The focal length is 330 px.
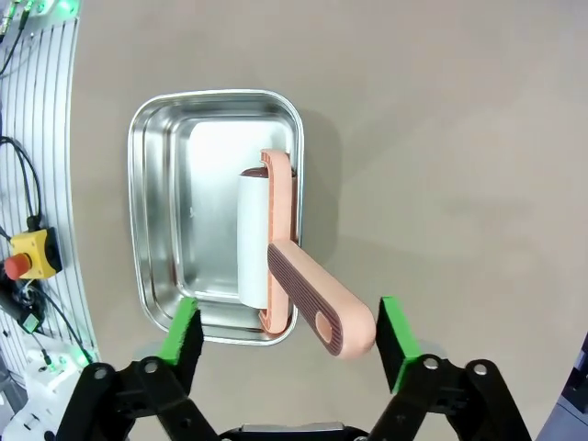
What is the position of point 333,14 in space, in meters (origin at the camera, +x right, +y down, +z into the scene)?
(0.032, -0.174, 0.236)

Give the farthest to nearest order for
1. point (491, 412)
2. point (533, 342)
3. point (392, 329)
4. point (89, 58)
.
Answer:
point (533, 342)
point (89, 58)
point (392, 329)
point (491, 412)

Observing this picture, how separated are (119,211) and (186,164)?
8.6 cm

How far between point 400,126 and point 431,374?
210mm

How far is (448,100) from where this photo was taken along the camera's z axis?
243 millimetres

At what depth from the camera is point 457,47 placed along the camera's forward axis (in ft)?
0.758

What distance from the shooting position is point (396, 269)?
11.00 inches

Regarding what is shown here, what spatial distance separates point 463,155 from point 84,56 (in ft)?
1.221

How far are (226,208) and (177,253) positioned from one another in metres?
0.062

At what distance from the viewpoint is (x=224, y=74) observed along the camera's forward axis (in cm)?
25.5

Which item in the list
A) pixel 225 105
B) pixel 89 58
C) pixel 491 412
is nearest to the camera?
pixel 491 412

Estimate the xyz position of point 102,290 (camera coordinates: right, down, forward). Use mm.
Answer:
(-208, 70, 313)

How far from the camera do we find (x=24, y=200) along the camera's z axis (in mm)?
464

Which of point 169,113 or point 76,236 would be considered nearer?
point 169,113

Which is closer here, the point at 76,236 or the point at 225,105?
the point at 225,105

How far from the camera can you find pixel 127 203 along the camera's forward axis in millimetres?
288

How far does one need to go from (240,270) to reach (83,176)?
0.196 m

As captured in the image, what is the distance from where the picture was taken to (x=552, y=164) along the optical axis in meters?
0.243

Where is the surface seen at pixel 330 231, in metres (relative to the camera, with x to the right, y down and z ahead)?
(0.029, 0.004, 0.277)

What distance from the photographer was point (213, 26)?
0.806ft

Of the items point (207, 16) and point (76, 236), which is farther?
point (76, 236)

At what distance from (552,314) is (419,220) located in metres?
0.201

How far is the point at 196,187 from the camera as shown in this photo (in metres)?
0.279
